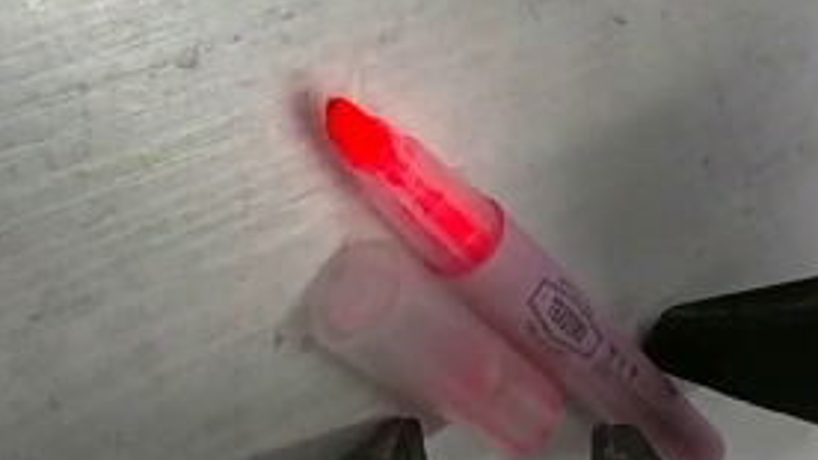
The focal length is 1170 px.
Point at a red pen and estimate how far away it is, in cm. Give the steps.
Location: (457, 230)
Endpoints: (487, 320), (550, 257)
Span in the image = √((550 − 487)² + (320 − 257)²) = 89 px
Real span ≈ 1.1 cm
Depth = focal length × real span ÷ span in the image = 1170 × 1.1 ÷ 89 = 14.5 cm
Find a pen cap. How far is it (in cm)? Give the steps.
Location: (383, 313)
Endpoints: (400, 394), (471, 314)
Span in the image = √((471 − 400)² + (394 − 314)²) = 107 px
Real span ≈ 1.3 cm
Depth = focal length × real span ÷ span in the image = 1170 × 1.3 ÷ 107 = 14.2 cm
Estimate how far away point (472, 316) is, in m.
0.144
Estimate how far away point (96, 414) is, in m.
0.118
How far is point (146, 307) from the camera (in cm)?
11.7
